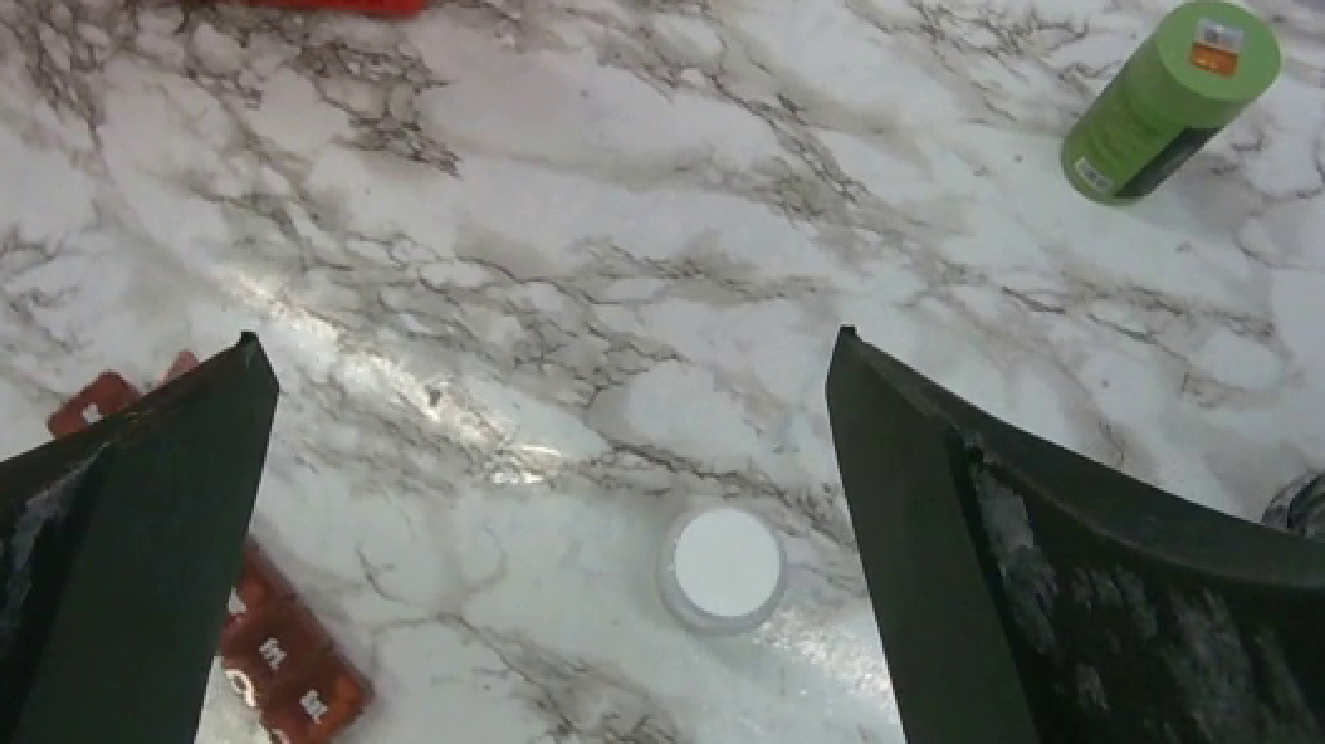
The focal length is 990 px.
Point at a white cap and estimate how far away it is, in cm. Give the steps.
Location: (722, 564)
Edges: (721, 506), (721, 632)
Span in pixels = 632 - 506 = 126 px
Real span ≈ 4.6 cm
Distance = focal length · real span / span in pixels = 990 · 4.6 / 126 = 36.1 cm
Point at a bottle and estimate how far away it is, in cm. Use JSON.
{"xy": [1210, 61], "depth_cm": 40.4}
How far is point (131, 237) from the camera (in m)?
0.52
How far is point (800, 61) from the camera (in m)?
0.54
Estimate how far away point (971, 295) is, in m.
0.48
